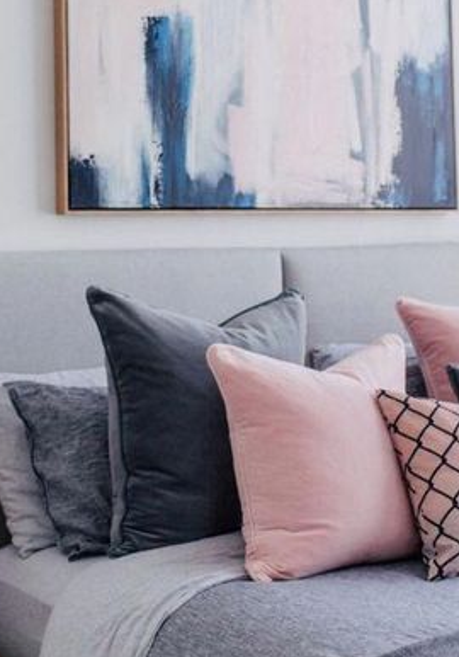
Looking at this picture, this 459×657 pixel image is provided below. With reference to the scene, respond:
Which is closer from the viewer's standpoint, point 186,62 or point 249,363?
point 249,363

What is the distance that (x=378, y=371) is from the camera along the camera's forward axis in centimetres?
263

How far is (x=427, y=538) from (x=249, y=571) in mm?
308

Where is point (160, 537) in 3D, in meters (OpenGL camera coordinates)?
(-0.12, -0.36, -2.44)

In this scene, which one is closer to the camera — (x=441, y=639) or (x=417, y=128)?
(x=441, y=639)

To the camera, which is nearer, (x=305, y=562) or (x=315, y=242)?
(x=305, y=562)

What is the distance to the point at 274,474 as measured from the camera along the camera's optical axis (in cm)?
232

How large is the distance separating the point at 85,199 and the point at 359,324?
71cm

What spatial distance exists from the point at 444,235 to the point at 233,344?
1.07 meters

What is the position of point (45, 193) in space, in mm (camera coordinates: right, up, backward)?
(-391, 286, -2885)

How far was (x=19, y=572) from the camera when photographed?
2581mm

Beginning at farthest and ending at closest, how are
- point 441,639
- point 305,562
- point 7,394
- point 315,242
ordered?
point 315,242, point 7,394, point 305,562, point 441,639

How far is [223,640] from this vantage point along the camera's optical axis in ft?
6.70

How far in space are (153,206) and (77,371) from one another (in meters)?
0.43

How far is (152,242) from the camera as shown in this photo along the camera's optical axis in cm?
303

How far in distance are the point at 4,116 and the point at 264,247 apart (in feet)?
2.28

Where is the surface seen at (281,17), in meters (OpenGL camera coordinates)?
(0.12, 0.73, -3.17)

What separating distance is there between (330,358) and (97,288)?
0.63 m

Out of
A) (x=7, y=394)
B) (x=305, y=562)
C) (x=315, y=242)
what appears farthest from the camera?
(x=315, y=242)

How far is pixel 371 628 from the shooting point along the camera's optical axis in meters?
1.97

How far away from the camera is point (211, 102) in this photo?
3.06 meters

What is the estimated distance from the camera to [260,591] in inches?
85.4

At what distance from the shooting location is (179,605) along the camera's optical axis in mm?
2175
